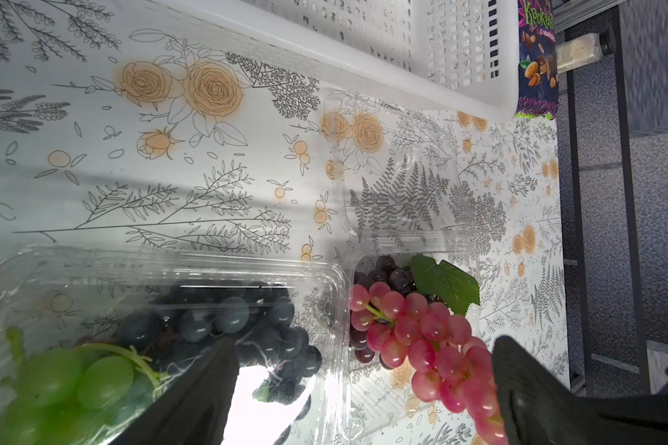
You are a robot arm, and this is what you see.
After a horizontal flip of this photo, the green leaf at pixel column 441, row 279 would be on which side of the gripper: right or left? left
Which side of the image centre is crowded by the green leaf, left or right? right
